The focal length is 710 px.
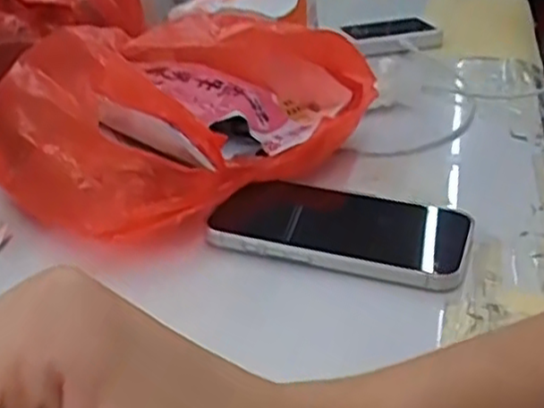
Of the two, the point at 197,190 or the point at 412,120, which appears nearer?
the point at 197,190

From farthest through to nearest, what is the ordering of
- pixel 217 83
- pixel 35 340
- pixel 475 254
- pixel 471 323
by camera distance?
pixel 217 83 → pixel 475 254 → pixel 471 323 → pixel 35 340

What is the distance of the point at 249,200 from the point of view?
514 millimetres

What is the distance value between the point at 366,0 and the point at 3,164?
644 mm

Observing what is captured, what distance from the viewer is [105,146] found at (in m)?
0.424

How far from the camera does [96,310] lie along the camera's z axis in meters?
0.143

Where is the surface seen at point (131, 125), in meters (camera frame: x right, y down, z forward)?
(-0.095, -0.053, 0.481)

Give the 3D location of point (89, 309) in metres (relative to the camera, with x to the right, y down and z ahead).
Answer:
(-0.036, 0.021, 0.142)

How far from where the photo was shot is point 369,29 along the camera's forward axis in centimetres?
71.5

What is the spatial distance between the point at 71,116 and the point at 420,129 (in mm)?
268

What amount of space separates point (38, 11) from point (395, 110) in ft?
0.928

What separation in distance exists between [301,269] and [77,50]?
18.6cm

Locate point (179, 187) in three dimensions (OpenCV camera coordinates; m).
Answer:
(-0.053, -0.009, 0.409)

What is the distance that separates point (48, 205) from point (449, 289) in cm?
23.2

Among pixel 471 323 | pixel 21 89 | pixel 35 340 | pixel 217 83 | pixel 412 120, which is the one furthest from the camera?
pixel 412 120

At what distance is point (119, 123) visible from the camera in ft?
1.588

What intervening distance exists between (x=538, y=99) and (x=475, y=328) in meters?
0.264

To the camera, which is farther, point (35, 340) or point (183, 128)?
point (183, 128)

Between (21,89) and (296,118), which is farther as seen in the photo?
(296,118)

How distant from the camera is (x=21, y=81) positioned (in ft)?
1.481

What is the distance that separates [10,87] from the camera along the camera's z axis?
457 millimetres

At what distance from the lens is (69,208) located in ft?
1.324

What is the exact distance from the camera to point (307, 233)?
0.491 metres
